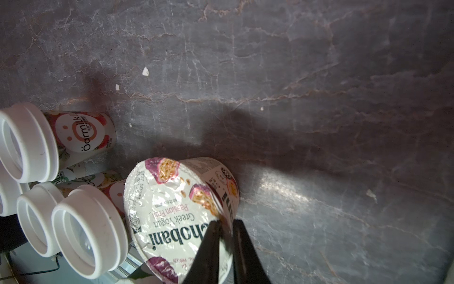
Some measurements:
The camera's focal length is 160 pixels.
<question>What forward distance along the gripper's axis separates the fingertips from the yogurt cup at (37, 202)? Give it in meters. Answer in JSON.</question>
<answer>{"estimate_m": 0.042}</answer>
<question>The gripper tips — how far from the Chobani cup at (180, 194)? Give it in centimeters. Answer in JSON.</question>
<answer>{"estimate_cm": 3.5}</answer>
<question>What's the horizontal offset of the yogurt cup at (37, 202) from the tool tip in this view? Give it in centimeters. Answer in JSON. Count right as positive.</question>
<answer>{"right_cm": -17.2}</answer>
